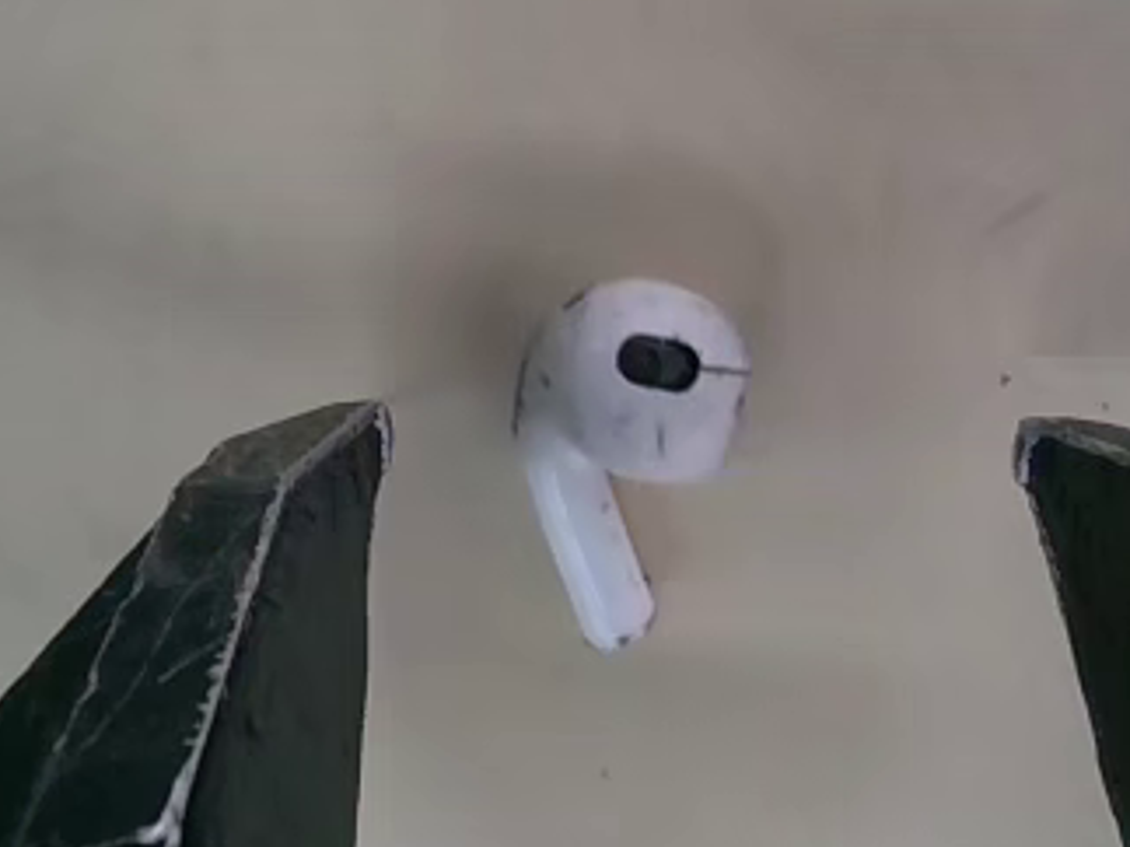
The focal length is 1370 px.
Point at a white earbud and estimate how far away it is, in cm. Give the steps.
Location: (631, 379)
Edge pixels: (557, 557), (677, 289)
Apparent size = √((677 - 557)² + (557 - 289)²) = 294 px
True size ≈ 2.3 cm
Depth = focal length × true size / apparent size = 1370 × 2.3 / 294 = 10.7 cm
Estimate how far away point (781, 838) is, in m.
0.116
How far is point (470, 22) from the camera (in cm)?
9.7
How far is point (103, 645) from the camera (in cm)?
6.9
